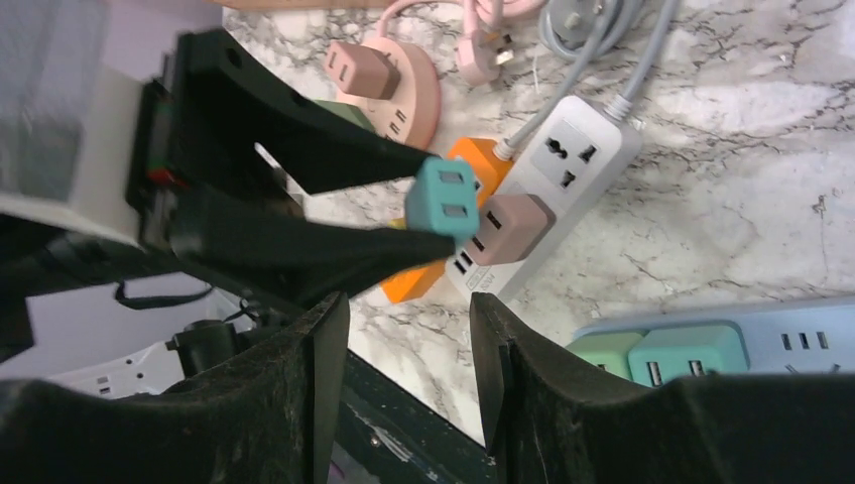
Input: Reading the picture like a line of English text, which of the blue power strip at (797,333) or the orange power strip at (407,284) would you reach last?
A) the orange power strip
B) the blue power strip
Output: B) the blue power strip
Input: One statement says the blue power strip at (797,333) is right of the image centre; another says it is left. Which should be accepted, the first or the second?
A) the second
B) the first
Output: B) the first
